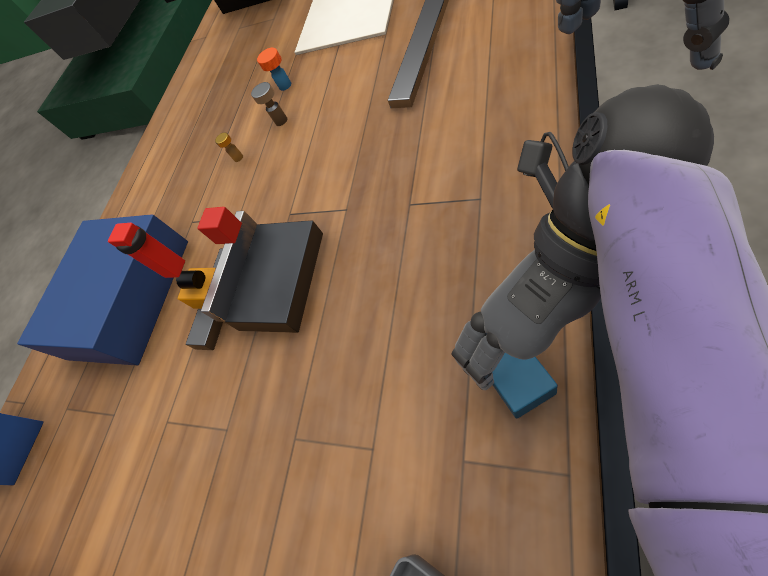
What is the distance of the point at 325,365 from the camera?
0.540m

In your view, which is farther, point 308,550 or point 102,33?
point 102,33

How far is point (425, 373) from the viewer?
493 mm

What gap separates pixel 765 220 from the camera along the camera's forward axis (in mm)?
1269

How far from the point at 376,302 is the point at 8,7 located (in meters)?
2.568

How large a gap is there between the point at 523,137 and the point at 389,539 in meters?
0.532

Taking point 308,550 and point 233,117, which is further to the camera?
point 233,117

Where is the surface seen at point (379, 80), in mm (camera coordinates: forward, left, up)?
(764, 8, 371)

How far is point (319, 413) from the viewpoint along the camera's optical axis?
51.3 centimetres

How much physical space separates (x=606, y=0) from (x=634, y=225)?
2.268 metres

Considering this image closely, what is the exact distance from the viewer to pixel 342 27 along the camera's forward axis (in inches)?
34.12

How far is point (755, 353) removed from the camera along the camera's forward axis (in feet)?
0.542

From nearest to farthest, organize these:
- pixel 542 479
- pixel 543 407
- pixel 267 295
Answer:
pixel 542 479 < pixel 543 407 < pixel 267 295

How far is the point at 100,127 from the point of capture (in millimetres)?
2687

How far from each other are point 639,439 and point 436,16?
802 millimetres

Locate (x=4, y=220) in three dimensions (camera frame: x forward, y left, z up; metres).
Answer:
(2.734, 2.430, 0.432)

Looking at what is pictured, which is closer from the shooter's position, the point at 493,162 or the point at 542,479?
the point at 542,479

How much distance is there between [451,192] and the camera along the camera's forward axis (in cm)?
59.9

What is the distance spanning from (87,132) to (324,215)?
291.1cm

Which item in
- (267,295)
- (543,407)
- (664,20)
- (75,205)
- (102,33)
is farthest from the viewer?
(75,205)

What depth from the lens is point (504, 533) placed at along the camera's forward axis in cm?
40.0

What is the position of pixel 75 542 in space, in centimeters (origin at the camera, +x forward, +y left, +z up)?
(54.0, 39.0, -32.2)

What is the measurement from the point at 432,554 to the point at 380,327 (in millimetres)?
248
